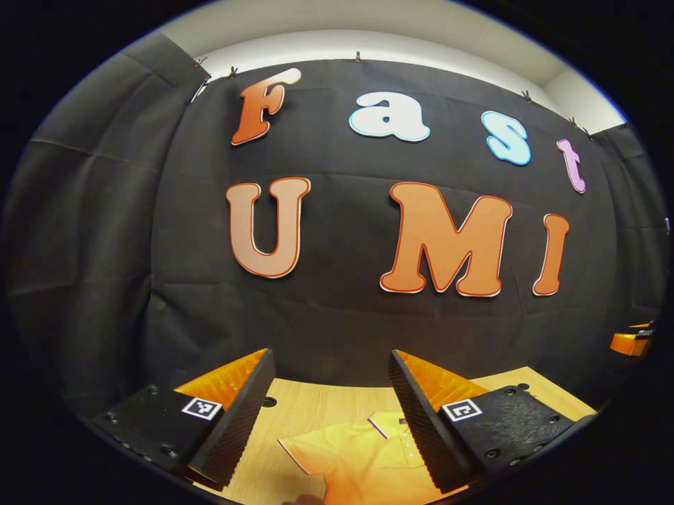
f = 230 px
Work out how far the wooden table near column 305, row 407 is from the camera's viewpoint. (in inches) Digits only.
19.6
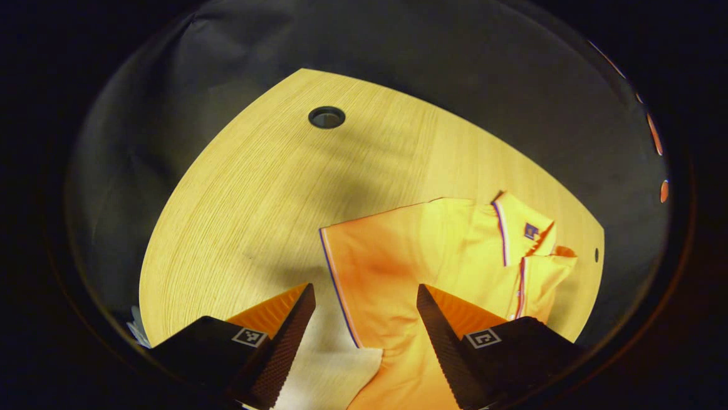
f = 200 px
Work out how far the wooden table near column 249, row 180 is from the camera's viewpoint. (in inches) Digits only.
8.7
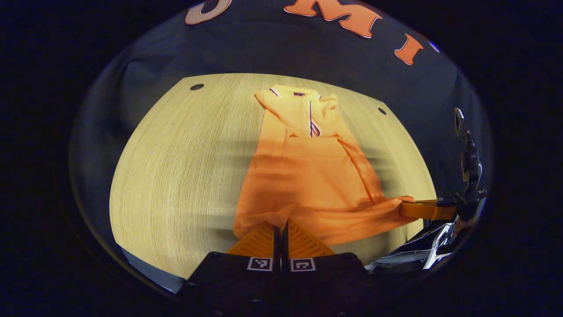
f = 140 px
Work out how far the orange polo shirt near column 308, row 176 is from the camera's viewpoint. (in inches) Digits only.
10.3
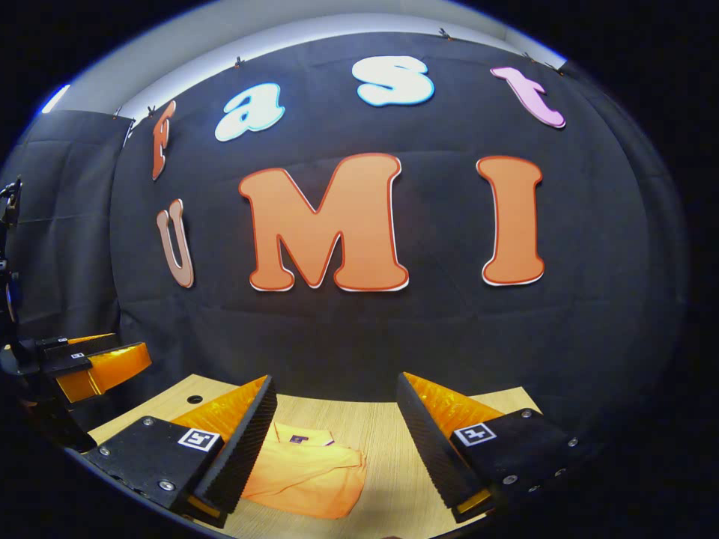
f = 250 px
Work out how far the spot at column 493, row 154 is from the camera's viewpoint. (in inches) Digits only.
15.8
